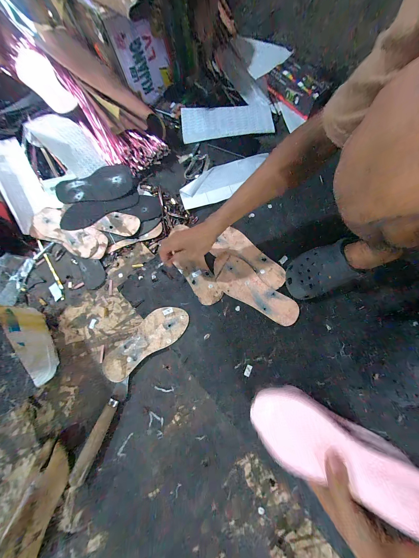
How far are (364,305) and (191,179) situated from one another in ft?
1.83

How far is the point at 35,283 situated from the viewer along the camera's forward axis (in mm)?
551

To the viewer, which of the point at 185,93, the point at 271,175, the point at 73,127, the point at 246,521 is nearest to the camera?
the point at 271,175

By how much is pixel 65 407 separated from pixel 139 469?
0.22m

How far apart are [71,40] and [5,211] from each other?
0.63 meters

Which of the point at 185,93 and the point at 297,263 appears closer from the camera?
the point at 297,263

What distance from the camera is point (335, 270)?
44.2 centimetres

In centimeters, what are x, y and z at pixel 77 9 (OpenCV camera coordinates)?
(-37.1, -76.0, 55.5)

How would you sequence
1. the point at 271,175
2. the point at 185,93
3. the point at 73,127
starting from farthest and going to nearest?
the point at 185,93 > the point at 73,127 > the point at 271,175

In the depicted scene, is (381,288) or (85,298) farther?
(85,298)

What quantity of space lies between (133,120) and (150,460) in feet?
2.85

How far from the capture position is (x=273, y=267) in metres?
0.51

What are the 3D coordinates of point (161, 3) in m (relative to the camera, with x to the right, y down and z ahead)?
(-0.115, -0.666, 0.477)

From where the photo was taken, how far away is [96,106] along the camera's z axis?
55.8cm

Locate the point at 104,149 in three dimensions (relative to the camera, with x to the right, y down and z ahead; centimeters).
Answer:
(-32.6, -40.2, 61.3)

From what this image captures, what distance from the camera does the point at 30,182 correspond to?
60.4 centimetres

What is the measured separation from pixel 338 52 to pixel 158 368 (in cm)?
92.3

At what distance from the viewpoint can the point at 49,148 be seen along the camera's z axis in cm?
52.4

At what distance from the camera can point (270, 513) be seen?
39.8 cm

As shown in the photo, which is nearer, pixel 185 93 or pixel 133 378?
pixel 133 378

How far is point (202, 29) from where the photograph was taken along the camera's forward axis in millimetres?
573

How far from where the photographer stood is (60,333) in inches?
19.87

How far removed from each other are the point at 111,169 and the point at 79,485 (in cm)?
76.7
